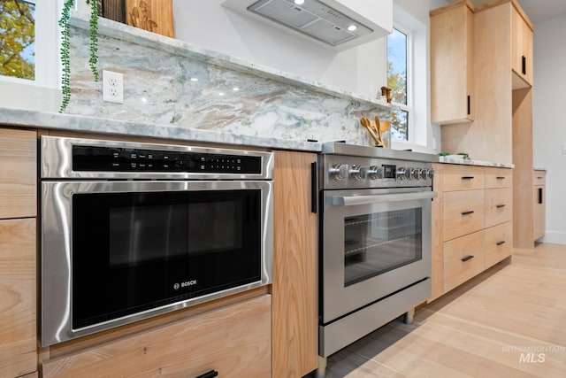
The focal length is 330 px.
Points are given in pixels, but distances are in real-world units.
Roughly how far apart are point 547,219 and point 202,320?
4.78 meters

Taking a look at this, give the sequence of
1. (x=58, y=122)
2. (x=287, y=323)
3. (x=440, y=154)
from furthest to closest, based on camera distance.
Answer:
(x=440, y=154)
(x=287, y=323)
(x=58, y=122)

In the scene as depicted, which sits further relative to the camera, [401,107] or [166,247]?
[401,107]

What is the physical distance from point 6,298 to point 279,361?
0.79m

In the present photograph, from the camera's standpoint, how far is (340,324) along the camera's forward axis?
129 centimetres

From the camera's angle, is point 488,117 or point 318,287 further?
point 488,117

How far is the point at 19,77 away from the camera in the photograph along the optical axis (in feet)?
3.98

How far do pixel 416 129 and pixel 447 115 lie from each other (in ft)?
1.06

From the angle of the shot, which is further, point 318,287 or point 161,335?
point 318,287

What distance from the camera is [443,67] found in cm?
330

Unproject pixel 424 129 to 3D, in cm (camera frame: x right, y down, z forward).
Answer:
(140, -59, 328)

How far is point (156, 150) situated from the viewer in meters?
0.82

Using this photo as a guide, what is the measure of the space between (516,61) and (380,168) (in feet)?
9.36

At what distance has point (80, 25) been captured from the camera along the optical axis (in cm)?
121

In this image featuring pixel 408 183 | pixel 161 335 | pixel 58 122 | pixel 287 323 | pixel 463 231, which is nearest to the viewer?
pixel 58 122

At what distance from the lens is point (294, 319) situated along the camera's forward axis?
1152 mm

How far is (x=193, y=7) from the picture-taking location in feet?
5.06

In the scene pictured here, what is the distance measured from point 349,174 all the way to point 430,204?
2.59 feet

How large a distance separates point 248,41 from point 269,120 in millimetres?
432

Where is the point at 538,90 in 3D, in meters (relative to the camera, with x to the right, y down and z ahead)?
(3.23, -1.24, 4.17)

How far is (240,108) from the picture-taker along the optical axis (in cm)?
169

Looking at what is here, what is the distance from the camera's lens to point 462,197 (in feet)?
7.29

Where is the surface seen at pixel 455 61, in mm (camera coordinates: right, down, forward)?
(1685, -1248, 3230)
